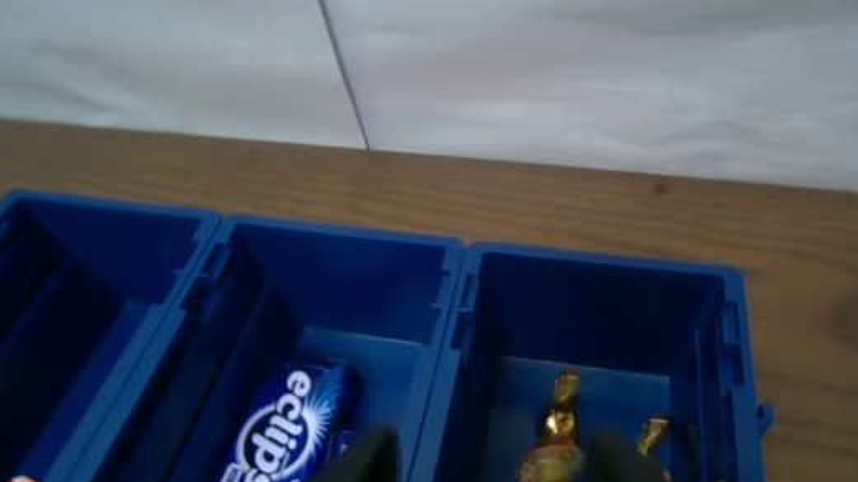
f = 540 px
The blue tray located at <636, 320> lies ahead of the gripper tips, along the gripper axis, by 4.4 inches.
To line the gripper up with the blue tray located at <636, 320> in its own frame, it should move 2.1 inches right and 2.0 inches down.
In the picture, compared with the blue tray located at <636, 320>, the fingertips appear lower.
